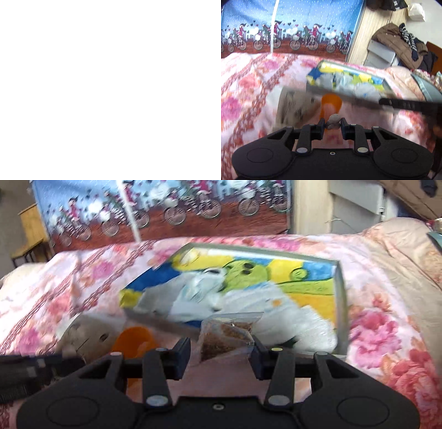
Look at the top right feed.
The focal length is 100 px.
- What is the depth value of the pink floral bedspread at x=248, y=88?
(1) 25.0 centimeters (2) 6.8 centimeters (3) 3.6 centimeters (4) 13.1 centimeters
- 1
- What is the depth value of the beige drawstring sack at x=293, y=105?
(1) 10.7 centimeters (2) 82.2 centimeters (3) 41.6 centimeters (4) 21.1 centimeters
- 4
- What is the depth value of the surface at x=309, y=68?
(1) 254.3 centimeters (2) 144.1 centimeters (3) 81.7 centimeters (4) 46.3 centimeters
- 4
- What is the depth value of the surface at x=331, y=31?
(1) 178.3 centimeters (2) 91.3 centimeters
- 2
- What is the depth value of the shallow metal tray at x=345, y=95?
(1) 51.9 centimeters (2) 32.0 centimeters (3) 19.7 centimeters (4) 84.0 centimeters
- 2
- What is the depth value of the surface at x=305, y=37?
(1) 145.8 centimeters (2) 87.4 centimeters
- 2
